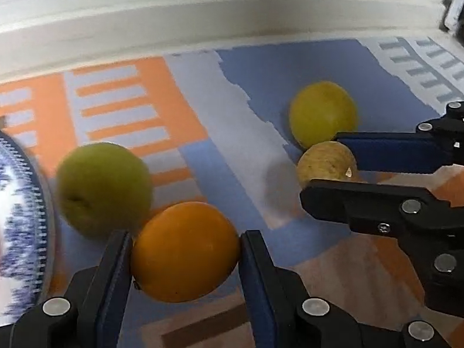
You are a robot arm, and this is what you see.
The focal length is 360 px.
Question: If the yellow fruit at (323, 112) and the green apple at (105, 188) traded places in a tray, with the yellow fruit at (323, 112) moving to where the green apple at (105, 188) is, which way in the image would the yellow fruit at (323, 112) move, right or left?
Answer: left

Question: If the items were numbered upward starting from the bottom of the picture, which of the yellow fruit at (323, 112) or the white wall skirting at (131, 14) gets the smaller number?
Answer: the yellow fruit

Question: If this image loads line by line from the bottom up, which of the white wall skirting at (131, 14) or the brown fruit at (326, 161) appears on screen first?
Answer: the brown fruit

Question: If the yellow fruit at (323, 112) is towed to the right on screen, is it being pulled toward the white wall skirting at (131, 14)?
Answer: no

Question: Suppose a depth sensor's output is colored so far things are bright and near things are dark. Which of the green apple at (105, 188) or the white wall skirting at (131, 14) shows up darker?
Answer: the green apple

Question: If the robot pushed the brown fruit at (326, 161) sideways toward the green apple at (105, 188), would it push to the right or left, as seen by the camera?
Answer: left

